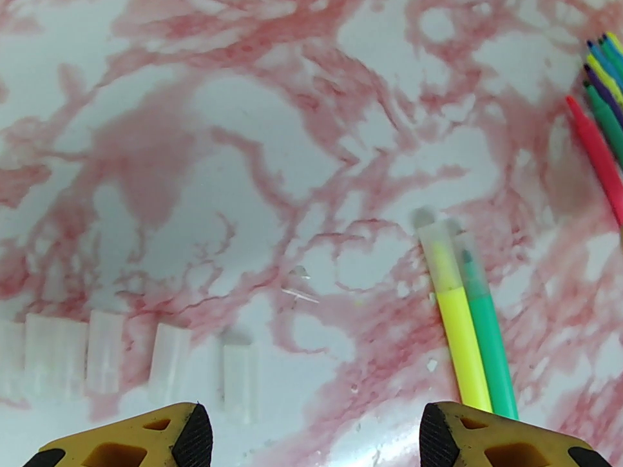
**Question:** For the green pen at pixel x=492, y=348, what's the left/right correction for the gripper?
**Answer:** 10.5 cm to the right

**Question:** Is the yellow pen at pixel x=463, y=341 leftward or rightward of the gripper?
**Answer:** right

**Question:** What is the depth gap between the gripper fingertips and the yellow pen at pixel x=463, y=341, along the approach direction only?
**Answer:** 9.1 cm

